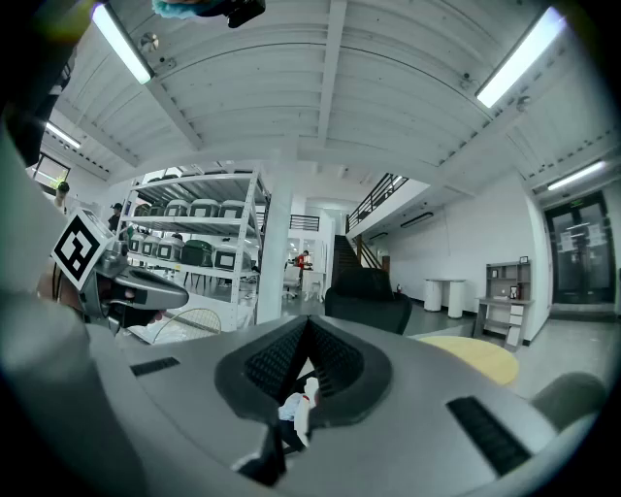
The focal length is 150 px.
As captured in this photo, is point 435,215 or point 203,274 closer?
point 203,274

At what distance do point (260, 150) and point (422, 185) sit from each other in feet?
9.020

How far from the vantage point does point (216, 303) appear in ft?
4.456

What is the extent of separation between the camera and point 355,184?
6.176 metres

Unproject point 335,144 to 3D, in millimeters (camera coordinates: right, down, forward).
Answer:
(300, -1368, 1726)

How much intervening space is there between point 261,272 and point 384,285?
3.843 ft

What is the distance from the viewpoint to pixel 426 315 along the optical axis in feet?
7.549

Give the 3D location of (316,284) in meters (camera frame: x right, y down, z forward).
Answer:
(0.104, 1.045, 3.824)

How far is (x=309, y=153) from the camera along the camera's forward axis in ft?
5.872

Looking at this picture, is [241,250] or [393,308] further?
[241,250]

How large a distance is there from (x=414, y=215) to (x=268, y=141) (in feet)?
12.881

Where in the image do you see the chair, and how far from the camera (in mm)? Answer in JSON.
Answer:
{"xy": [367, 296], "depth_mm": 752}

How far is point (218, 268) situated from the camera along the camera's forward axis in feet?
3.656

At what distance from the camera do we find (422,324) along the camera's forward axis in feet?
6.284

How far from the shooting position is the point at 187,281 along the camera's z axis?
338.1 cm

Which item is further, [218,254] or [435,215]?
[435,215]

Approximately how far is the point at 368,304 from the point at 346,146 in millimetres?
1958

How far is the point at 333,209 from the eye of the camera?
675.8 cm
